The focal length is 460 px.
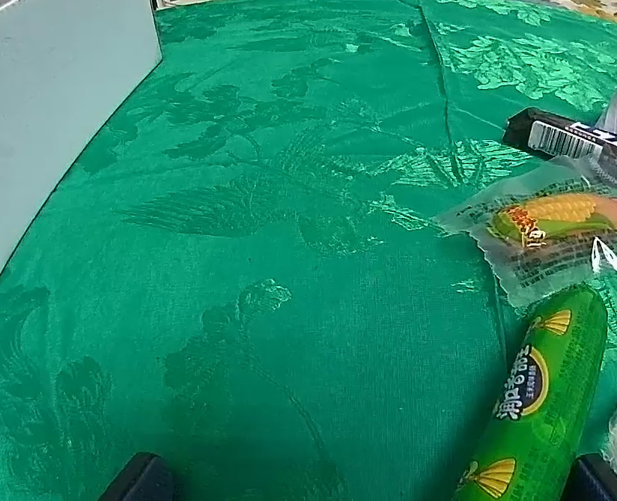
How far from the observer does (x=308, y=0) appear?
399 mm

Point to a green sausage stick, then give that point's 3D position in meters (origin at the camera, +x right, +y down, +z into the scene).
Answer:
(517, 454), at (0.044, 0.043, 0.084)

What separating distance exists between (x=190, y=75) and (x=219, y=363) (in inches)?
8.97

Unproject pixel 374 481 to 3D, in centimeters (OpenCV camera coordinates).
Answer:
(1.5, 5.6, 10.1)

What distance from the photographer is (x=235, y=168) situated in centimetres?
20.1

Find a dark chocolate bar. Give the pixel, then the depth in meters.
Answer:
[614,156], 0.166 meters

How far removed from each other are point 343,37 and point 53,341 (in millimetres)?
278

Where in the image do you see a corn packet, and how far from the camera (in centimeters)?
[569, 229], 13.3 centimeters

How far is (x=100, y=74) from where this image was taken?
24.4 centimetres

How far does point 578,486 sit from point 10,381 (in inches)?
6.94

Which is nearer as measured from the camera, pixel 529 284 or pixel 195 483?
pixel 195 483

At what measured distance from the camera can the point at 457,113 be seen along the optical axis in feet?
0.73

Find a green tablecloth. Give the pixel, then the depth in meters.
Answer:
(283, 229), 0.169 meters

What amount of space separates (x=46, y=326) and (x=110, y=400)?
1.86 inches

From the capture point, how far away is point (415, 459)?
10.4 centimetres

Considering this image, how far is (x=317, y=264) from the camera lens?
154 mm

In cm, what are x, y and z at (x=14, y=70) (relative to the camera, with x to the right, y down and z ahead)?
(-13.5, -8.7, 16.8)

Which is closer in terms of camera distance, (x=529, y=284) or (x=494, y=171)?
(x=529, y=284)

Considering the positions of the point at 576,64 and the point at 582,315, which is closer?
the point at 582,315

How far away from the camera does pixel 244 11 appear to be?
1.294 feet

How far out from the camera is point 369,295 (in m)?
0.14
